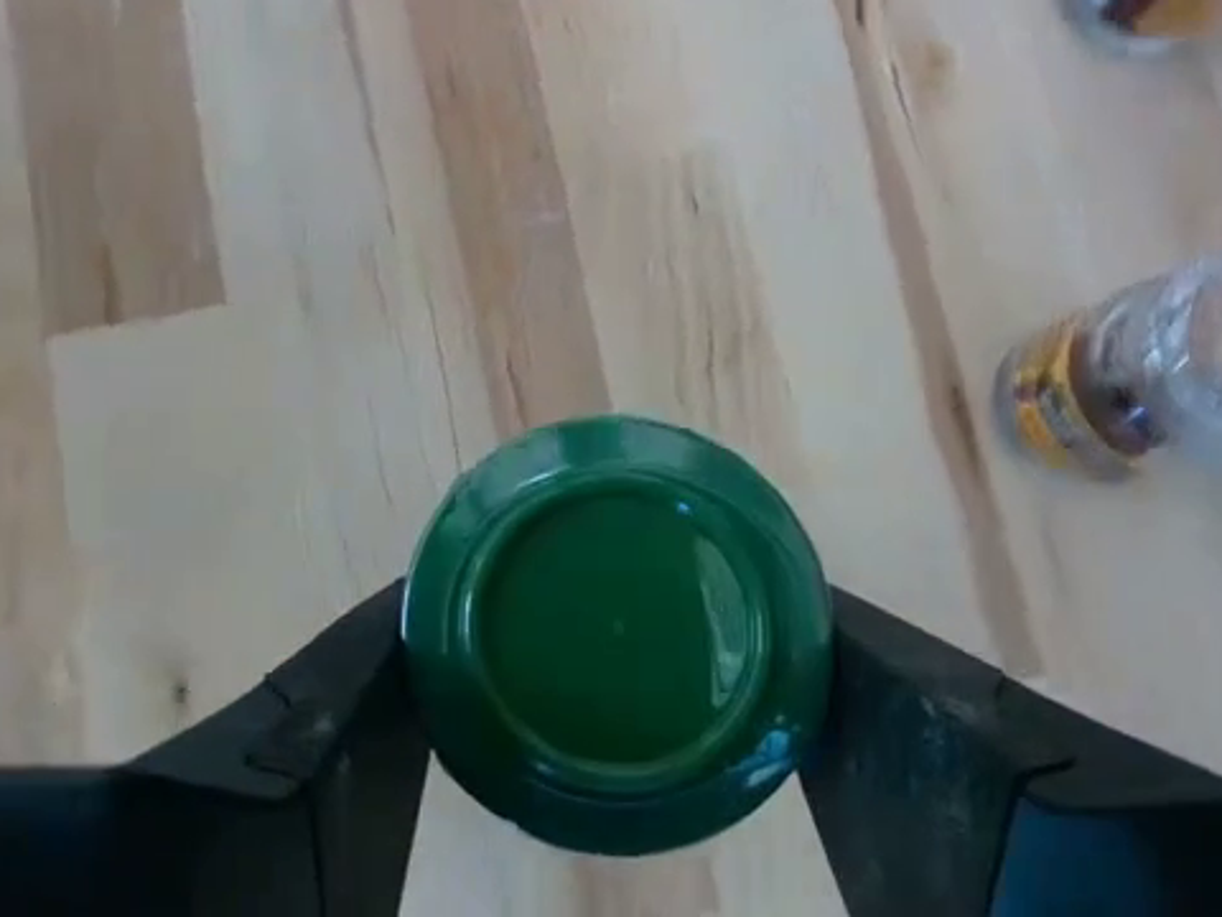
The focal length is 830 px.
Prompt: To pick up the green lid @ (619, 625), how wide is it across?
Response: It measures about 42 mm.

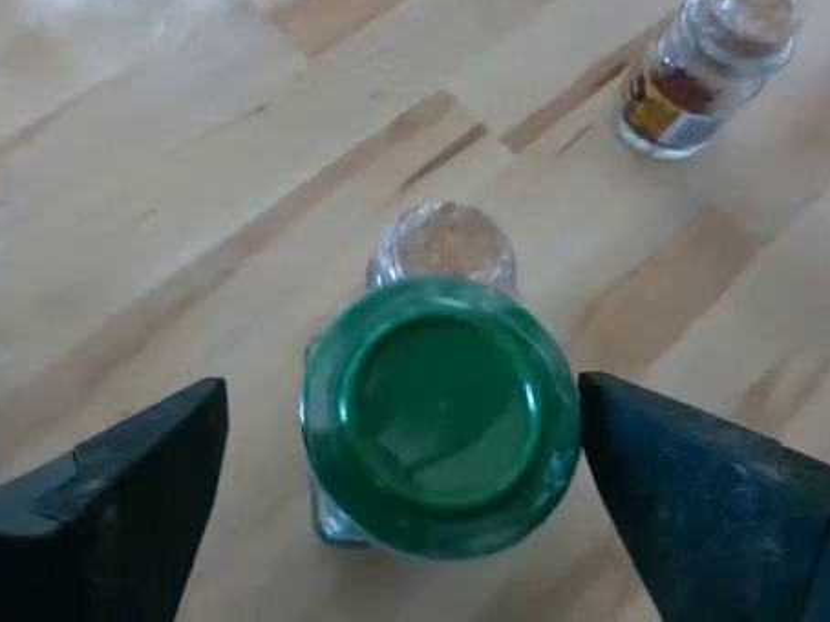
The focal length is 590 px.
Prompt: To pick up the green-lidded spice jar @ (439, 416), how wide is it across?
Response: It measures about 44 mm.

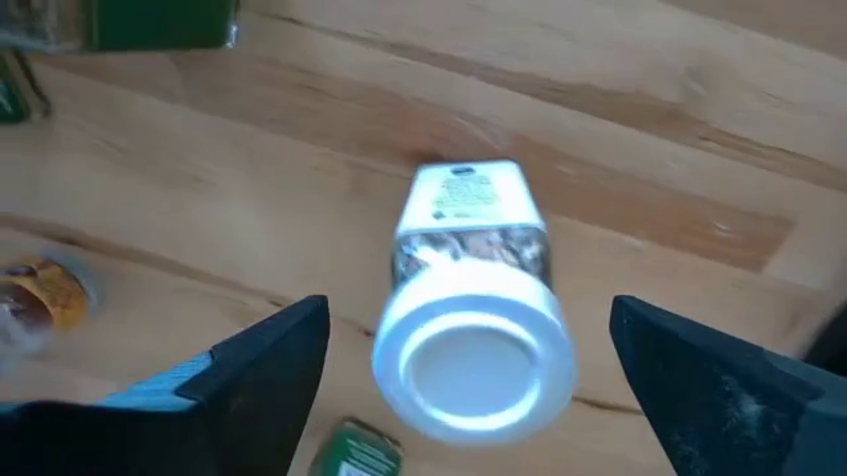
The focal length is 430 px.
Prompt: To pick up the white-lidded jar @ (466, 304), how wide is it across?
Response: It measures about 39 mm.

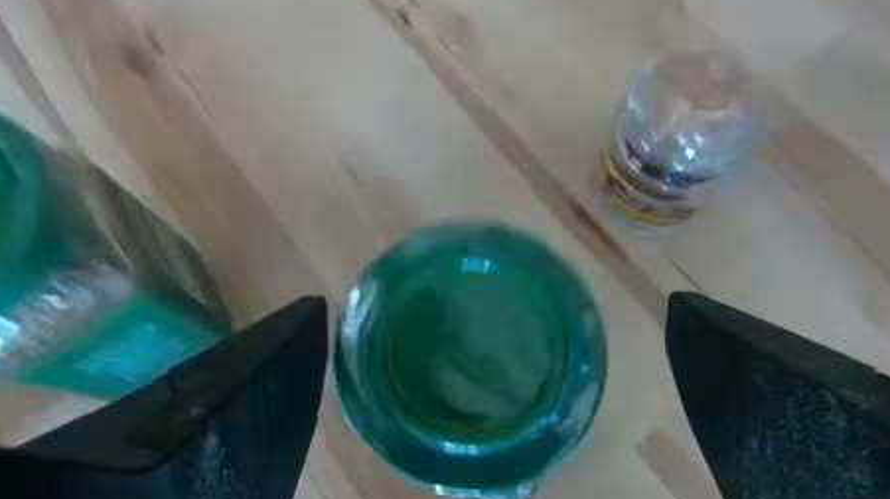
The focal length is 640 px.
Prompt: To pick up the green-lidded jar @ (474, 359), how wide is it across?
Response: It measures about 44 mm.

